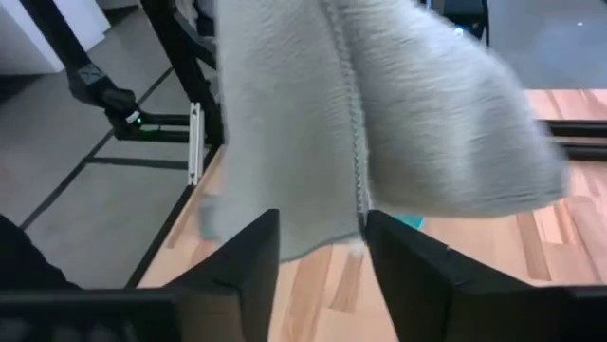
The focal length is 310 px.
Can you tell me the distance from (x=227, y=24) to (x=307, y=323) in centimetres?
35.4

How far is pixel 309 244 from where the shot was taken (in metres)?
0.136

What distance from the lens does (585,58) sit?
195.4cm

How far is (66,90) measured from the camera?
9.504 ft

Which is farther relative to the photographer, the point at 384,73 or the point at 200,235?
the point at 200,235

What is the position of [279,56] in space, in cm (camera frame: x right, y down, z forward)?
(-0.9, -4.4, 11.9)

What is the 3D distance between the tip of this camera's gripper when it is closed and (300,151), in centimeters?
3.3

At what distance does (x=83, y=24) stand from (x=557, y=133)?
4.262 m

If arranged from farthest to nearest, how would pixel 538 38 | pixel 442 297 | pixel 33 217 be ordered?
pixel 538 38, pixel 33 217, pixel 442 297

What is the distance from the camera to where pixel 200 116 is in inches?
22.66

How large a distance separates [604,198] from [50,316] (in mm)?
583

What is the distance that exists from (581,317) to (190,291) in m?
0.048

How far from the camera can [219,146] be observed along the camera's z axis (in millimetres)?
637

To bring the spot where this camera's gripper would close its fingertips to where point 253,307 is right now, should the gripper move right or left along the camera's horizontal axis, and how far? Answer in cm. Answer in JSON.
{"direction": "left", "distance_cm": 2.1}

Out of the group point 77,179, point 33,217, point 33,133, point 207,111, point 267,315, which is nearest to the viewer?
point 267,315

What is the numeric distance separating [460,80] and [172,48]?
1.588ft

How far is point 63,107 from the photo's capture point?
104.98 inches

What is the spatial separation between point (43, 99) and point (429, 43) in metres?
3.728

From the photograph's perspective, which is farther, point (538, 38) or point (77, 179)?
point (538, 38)

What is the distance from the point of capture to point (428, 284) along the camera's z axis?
0.221 feet

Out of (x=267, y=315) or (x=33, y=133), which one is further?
(x=33, y=133)

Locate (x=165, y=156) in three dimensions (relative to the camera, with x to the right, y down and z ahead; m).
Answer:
(-0.873, -0.086, 1.980)

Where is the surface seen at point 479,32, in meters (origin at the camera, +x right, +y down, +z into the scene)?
(0.990, -0.761, 1.705)

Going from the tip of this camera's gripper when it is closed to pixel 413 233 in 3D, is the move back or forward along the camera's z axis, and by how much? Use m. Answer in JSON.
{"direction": "back", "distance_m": 0.023}

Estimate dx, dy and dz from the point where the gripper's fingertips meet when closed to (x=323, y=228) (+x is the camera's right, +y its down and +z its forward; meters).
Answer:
(-0.001, 0.006, 0.020)

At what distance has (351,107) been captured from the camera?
0.115 m

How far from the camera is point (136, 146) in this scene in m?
2.096
